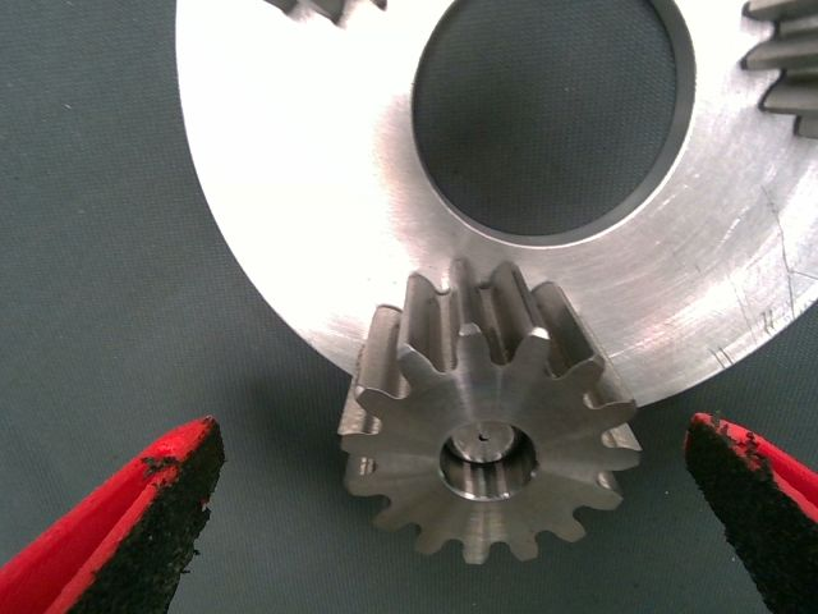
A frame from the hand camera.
Which direction in the image, down or up, should the round metal plate at <692, 275> be moved toward the larger gear at <487, 412>?
Answer:
down
Does the larger gear at <487, 412> measure wider than 3cm?
Answer:
yep
With the larger gear at <487, 412> as the goal, is the required motion of the round metal plate at <692, 275> to the left or to the right in the image?
Answer:
left
Horizontally in the image, is the smaller gear at <790, 51> on the left or the right of the larger gear at <487, 412>?
Answer:
right
